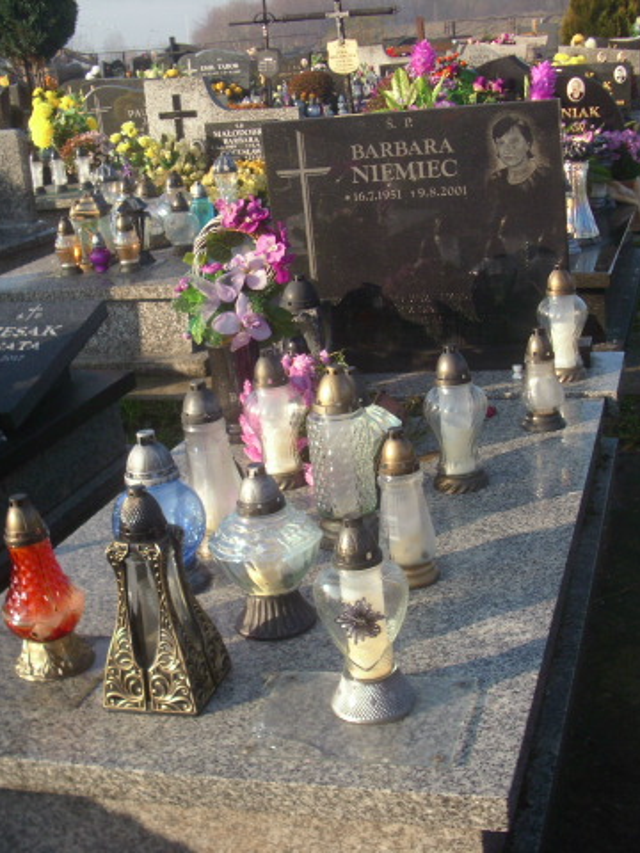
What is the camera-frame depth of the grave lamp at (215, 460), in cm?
228.2
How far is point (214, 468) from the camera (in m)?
2.23
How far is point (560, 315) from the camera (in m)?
3.13
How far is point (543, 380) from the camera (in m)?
2.53
